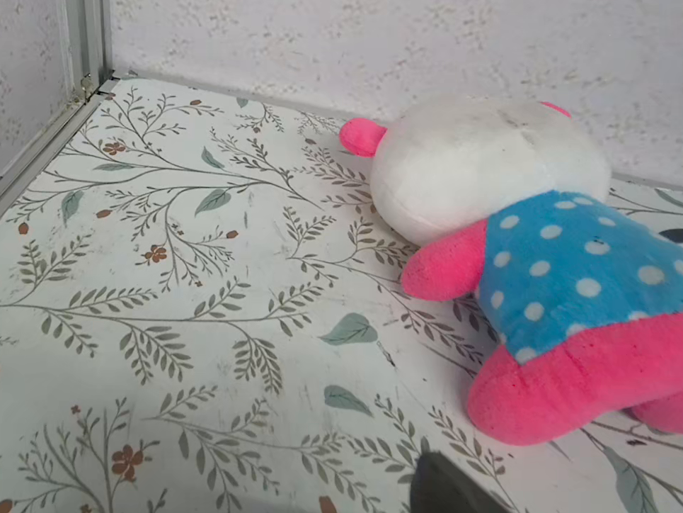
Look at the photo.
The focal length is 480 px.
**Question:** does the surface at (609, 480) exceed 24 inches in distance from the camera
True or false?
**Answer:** False

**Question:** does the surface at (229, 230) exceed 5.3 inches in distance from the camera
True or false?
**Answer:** True

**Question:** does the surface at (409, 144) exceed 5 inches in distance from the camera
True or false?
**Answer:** True

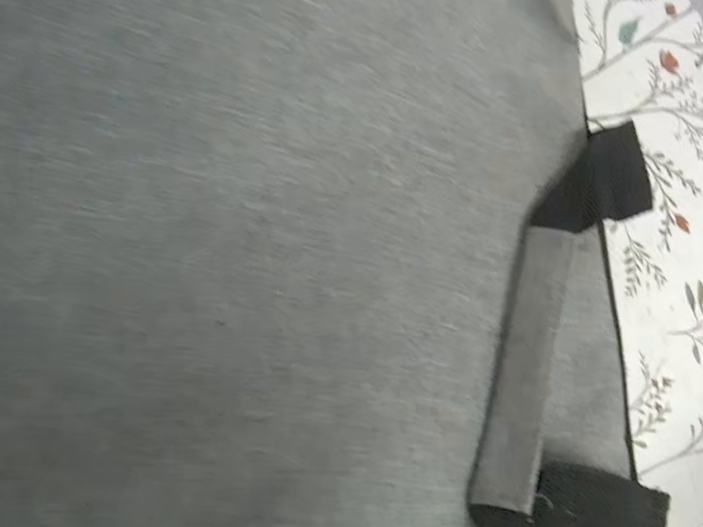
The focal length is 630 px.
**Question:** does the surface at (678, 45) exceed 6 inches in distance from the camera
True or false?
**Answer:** True

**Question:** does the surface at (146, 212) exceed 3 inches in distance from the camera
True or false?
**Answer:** True

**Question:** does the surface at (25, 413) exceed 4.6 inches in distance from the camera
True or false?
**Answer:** True

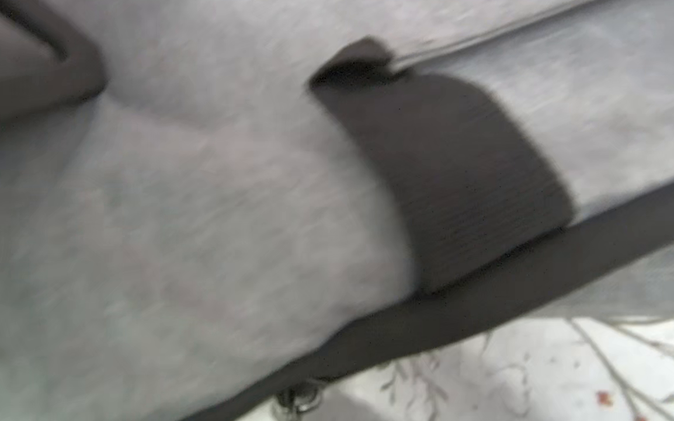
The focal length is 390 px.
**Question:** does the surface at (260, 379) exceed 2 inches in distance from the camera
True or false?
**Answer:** True

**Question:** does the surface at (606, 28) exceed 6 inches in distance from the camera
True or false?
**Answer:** False

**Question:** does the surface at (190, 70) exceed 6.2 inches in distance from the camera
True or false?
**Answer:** False

